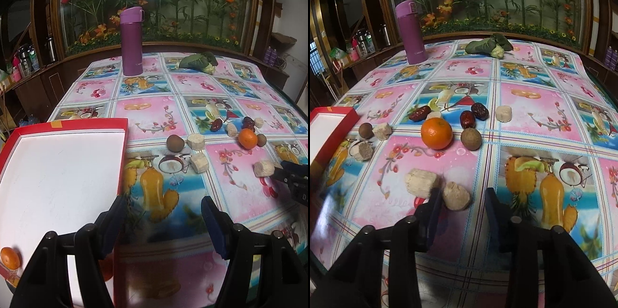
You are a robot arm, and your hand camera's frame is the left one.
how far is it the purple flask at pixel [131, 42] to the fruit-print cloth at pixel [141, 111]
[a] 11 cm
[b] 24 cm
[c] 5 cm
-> b
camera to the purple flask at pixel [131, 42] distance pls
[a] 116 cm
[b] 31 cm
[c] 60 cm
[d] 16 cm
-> b
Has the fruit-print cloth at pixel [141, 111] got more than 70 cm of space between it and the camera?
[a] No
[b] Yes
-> a
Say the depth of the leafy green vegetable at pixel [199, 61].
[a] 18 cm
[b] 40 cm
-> b
